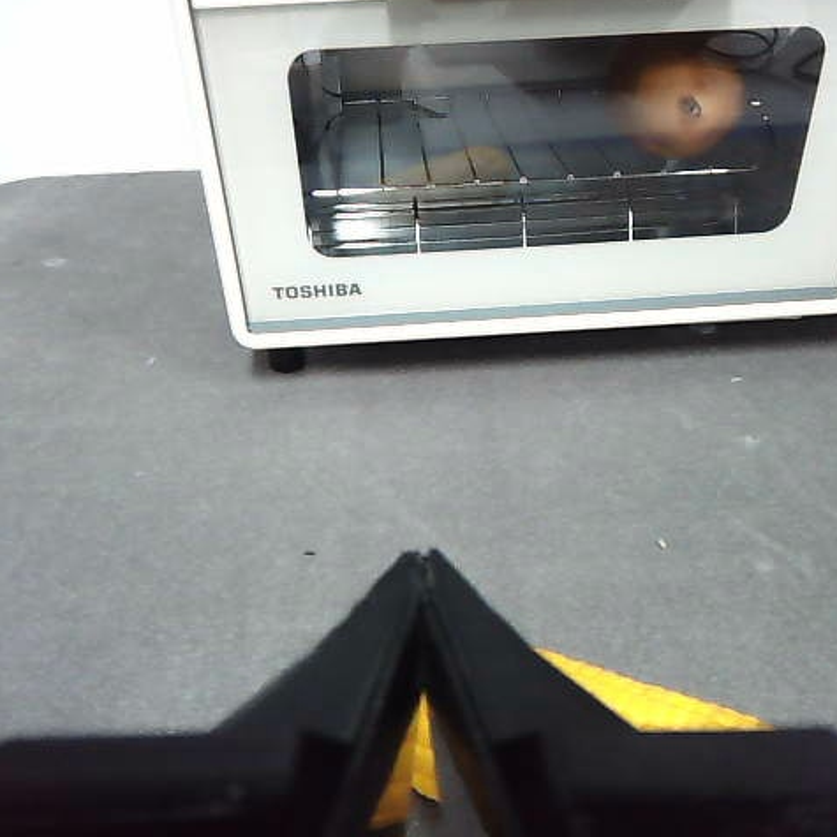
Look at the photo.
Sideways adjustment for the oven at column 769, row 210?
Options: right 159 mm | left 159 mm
right 159 mm
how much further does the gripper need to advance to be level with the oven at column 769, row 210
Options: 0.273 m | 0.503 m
0.273 m
